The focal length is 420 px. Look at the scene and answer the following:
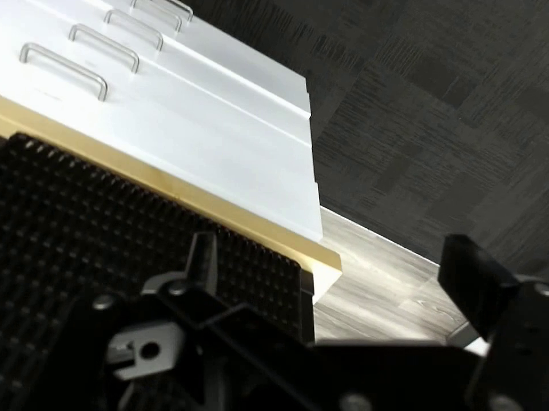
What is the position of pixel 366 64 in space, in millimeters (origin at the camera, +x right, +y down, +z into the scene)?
(269, -418, 1256)

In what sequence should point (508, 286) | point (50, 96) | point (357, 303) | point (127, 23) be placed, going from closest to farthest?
point (508, 286)
point (50, 96)
point (127, 23)
point (357, 303)

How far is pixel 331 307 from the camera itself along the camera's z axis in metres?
1.779

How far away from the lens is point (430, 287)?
1701 millimetres

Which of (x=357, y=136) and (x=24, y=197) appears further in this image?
(x=357, y=136)

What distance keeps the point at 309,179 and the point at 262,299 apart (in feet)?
1.051

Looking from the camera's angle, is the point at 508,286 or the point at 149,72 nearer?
the point at 508,286

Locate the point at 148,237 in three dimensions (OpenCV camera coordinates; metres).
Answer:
(-0.115, 0.029, 0.375)

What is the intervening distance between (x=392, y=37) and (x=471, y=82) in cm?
28.0

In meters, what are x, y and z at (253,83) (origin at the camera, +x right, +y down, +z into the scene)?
(-0.047, -0.262, 0.899)

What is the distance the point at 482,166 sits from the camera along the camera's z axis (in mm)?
1427

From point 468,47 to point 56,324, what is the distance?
4.258 ft

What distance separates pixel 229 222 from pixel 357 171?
3.389ft

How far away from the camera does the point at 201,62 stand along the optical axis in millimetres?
844

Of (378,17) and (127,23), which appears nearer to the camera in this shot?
(127,23)

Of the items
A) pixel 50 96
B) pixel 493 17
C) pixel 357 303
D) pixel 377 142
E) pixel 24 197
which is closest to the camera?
pixel 24 197

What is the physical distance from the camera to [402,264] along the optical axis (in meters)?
1.643

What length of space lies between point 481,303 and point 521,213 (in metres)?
1.593

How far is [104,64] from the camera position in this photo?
24.10 inches

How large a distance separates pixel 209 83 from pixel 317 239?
1.292 feet

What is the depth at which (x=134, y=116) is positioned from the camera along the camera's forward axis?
1.790 feet

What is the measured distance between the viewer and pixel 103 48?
64.9 cm

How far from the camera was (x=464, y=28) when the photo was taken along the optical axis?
1202 millimetres
